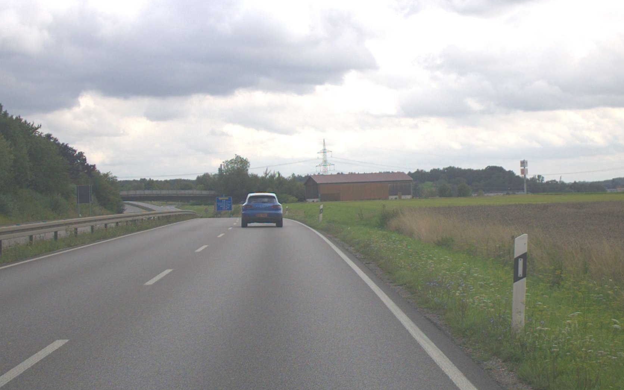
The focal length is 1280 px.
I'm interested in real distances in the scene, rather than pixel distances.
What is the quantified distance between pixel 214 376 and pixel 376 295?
8041mm

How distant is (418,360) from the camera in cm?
1131

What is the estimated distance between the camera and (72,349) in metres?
12.1

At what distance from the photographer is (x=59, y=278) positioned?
2208cm

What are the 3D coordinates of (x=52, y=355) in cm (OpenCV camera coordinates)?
(-239, 147, 1175)

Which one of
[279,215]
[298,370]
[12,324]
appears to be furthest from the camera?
[279,215]

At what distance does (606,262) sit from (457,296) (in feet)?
23.3

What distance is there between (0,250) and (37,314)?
12.6 meters

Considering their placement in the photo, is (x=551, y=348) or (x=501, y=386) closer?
(x=501, y=386)

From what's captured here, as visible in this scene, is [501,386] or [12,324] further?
[12,324]

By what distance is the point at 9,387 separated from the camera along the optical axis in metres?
9.81

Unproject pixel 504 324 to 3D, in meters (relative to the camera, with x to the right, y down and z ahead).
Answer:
(1.93, 1.29, 12.84)

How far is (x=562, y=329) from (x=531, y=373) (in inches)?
92.6

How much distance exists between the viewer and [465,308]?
595 inches

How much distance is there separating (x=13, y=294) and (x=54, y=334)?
574 centimetres

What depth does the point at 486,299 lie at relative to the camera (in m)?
16.5

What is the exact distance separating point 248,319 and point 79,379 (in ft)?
15.5

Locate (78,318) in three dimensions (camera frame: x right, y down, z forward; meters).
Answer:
(-2.75, 1.45, 15.01)

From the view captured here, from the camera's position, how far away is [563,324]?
42.9ft

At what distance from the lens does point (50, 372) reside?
1054cm

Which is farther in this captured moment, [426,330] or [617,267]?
[617,267]

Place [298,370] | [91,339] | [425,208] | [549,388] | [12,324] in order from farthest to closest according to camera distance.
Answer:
[425,208], [12,324], [91,339], [298,370], [549,388]

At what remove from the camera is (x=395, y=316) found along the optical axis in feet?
49.9
